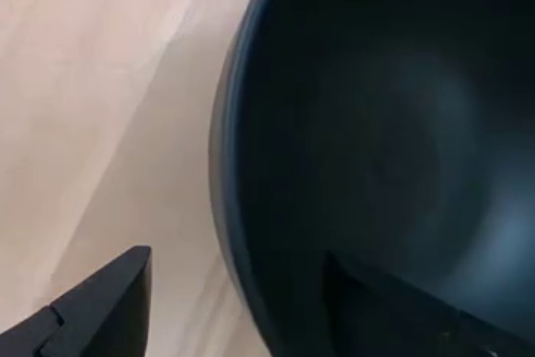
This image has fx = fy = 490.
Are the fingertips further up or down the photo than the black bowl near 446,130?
down
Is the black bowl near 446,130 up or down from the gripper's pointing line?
up
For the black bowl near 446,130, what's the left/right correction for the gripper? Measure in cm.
6.7cm right
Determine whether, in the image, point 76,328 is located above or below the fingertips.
below
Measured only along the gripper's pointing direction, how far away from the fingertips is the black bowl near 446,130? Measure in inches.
2.1in
